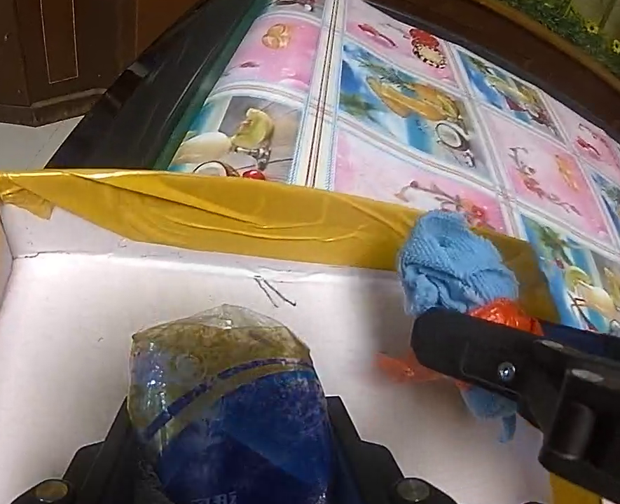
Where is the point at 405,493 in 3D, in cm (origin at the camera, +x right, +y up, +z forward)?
(2.1, -4.7, 7.5)

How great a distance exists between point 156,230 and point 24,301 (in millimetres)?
58

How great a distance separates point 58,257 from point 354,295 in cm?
12.4

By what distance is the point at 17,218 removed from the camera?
12.9cm

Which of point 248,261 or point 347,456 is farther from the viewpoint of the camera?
point 248,261

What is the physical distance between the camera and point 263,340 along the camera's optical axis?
0.103 metres

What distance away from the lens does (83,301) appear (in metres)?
0.144

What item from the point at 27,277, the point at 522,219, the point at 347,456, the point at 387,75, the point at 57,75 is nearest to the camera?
the point at 347,456

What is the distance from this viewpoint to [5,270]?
13.1 cm

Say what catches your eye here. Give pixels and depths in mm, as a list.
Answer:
- box (167, 214): 147 mm
- bag (237, 489): 80 mm

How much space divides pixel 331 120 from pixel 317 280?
0.132m

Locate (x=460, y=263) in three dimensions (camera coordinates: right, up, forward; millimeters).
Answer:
(49, -3, 134)

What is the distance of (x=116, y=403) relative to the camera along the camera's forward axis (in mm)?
128

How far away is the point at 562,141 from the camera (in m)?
0.423

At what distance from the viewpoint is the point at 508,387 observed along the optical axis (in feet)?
0.329

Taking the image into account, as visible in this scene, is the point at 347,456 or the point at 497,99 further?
the point at 497,99

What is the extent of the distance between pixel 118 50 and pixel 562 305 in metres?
1.377

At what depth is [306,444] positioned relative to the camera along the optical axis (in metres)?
0.090
